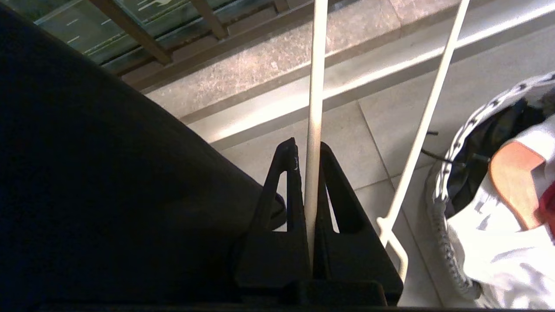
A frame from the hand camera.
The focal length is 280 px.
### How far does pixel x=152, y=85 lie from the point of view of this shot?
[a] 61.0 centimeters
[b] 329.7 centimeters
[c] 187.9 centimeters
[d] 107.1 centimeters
a

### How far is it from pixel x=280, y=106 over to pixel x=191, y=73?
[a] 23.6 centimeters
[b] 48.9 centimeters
a

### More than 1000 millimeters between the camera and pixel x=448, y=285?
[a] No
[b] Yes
a

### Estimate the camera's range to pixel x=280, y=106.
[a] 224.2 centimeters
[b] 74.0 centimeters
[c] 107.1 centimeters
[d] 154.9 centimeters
b

